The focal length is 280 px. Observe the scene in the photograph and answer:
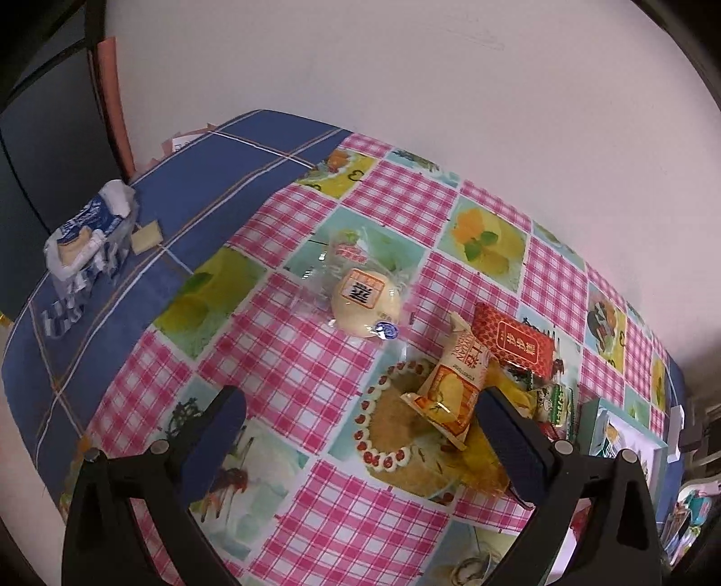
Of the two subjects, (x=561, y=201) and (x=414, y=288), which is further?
(x=561, y=201)

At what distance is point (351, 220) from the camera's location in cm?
30.9

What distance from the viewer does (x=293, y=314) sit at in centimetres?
24.2

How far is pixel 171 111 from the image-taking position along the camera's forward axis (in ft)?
1.70

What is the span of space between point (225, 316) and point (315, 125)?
0.39 metres

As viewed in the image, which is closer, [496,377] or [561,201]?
[496,377]

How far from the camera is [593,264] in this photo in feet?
1.13

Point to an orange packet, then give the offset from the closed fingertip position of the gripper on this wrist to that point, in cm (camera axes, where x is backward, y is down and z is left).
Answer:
(451, 392), offset (-6.2, 2.7, -6.9)

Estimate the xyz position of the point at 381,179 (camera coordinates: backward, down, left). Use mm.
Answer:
(-355, -182, -31)

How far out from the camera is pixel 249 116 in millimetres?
424

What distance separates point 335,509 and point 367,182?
372mm

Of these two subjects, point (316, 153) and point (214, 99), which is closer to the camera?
point (316, 153)

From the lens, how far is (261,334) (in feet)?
0.75

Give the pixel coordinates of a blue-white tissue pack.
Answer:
(90, 235)

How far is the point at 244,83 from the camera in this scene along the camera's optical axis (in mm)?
403

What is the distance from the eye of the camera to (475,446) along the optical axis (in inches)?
7.28

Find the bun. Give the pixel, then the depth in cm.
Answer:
(365,307), 21.4 cm

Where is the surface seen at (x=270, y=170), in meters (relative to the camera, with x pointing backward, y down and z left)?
(-0.338, -0.195, 0.124)

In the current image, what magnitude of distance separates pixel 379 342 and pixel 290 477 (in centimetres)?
13.6

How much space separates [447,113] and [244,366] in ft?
1.37
